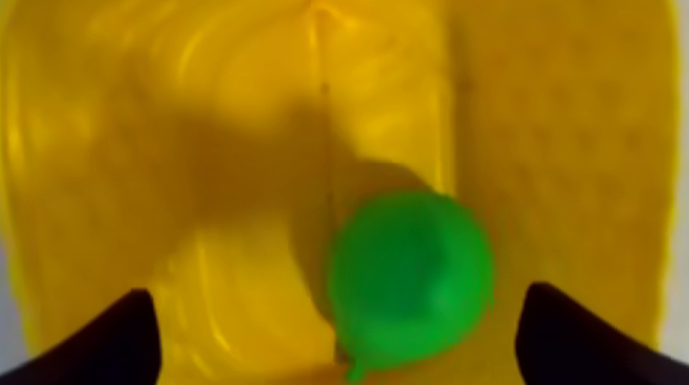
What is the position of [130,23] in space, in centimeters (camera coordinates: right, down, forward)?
(-7.0, -5.6, 16.3)

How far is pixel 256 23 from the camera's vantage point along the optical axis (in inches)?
8.31

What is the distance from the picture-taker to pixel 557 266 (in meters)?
0.193

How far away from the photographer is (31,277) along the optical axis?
0.130 metres

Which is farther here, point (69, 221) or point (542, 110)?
point (542, 110)

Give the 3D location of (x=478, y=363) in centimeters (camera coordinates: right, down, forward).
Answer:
(6.1, 7.7, 23.3)

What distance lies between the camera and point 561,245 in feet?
0.624

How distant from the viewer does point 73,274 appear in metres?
0.153

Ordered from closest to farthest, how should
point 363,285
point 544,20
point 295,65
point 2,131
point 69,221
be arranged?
point 2,131 < point 69,221 < point 544,20 < point 363,285 < point 295,65

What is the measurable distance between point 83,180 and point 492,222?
16.5 cm

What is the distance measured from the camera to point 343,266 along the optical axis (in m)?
0.207

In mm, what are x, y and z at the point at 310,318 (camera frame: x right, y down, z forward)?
(-16, 58, 246)

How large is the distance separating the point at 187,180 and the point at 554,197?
146 millimetres

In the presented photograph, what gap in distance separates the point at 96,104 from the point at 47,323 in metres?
0.072

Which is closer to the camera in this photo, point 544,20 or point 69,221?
point 69,221

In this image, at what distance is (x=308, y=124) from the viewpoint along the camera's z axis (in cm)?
22.9

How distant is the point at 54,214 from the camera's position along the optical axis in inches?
5.63

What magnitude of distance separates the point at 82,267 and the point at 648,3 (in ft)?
0.616

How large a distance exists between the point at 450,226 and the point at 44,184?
141mm

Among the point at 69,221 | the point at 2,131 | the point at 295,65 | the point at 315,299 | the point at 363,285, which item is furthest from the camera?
the point at 315,299

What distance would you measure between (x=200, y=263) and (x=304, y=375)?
0.246ft

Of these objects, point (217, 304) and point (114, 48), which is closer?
point (114, 48)

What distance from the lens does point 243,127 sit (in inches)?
8.84
